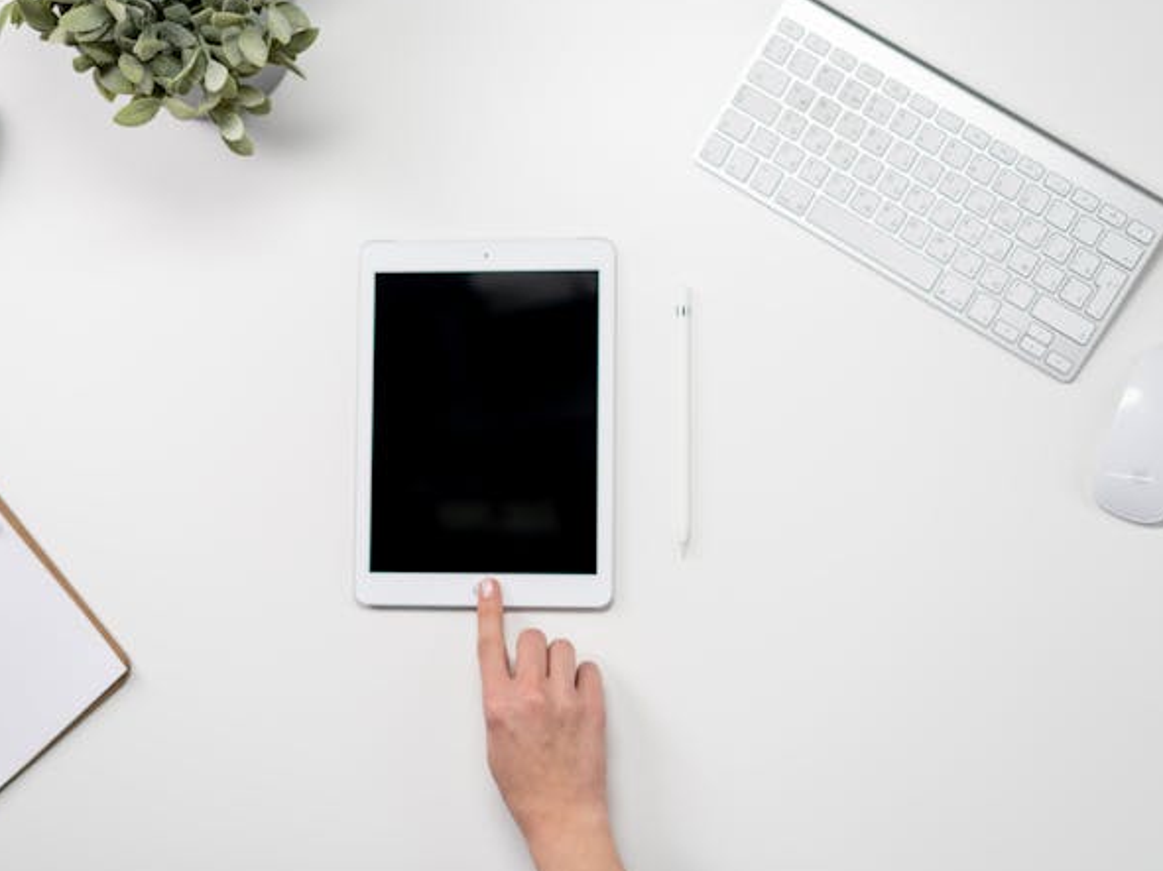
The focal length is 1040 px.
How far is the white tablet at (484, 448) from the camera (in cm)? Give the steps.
Edges: (470, 241), (470, 609)
Physical size across the line of sight ≈ 29.2 cm
Size in pixels = 609 − 241 = 368 px
Depth = focal length × physical size ÷ size in pixels = 1040 × 29.2 ÷ 368 = 82.5 cm
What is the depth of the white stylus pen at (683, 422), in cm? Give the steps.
Edges: (683, 290), (685, 552)
Physical size across the line of sight ≈ 20.7 cm
Size in pixels = √((685 − 683)² + (552 − 290)²) = 262 px
Depth = focal length × physical size ÷ size in pixels = 1040 × 20.7 ÷ 262 = 82.2 cm
